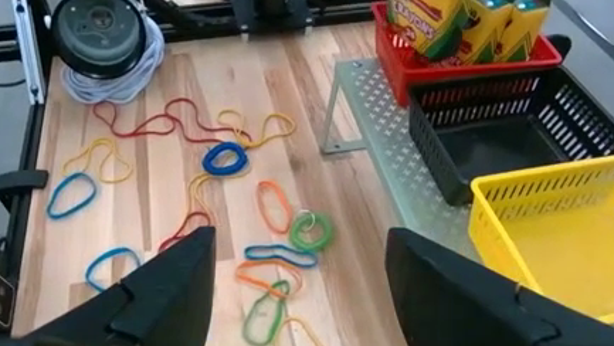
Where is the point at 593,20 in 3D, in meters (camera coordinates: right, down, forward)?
(1.458, -0.782, 2.494)

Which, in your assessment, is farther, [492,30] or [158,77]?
[158,77]

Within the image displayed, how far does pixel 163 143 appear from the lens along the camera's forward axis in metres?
0.60

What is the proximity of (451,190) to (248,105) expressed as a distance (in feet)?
1.17

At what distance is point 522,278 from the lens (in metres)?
0.30

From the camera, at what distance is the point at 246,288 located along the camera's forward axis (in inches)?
18.96

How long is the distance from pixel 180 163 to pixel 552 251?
41.2 cm

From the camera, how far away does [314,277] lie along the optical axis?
498 millimetres

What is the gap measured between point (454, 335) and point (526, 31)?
1.335 ft

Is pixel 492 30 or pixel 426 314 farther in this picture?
pixel 492 30

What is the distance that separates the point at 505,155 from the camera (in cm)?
44.9

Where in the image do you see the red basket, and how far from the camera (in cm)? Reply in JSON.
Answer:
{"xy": [464, 70], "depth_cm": 41.9}

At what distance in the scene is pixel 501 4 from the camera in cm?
39.1

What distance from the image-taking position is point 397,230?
107mm

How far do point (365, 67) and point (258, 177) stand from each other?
0.18 metres

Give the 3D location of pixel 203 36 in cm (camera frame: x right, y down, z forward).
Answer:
(-17.2, -22.6, 74.6)

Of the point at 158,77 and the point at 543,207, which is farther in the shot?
the point at 158,77

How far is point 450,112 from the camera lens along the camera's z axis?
0.44m
